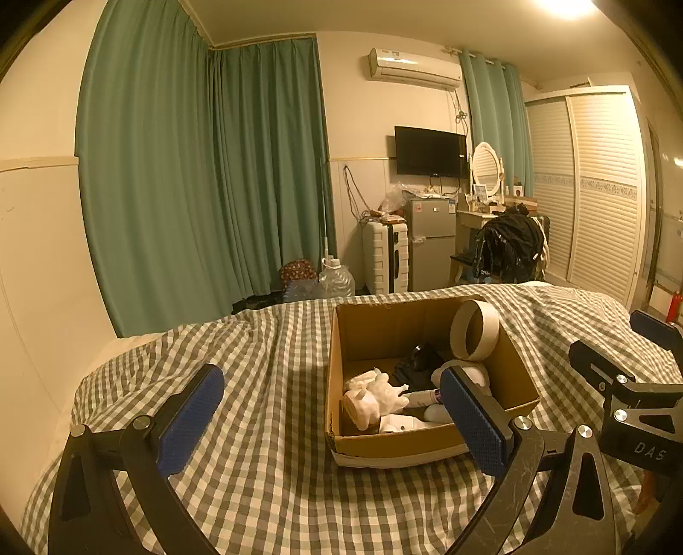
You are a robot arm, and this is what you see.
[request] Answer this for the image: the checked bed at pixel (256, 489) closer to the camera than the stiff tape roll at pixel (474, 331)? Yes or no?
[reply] yes
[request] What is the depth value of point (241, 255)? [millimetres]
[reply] 2116 mm
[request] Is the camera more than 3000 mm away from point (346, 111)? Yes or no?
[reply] no
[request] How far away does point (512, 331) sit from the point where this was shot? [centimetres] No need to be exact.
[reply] 38 cm
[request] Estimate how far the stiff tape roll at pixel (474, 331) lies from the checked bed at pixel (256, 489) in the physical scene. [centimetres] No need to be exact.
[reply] 32 cm
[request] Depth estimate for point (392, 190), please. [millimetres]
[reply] 2061 mm
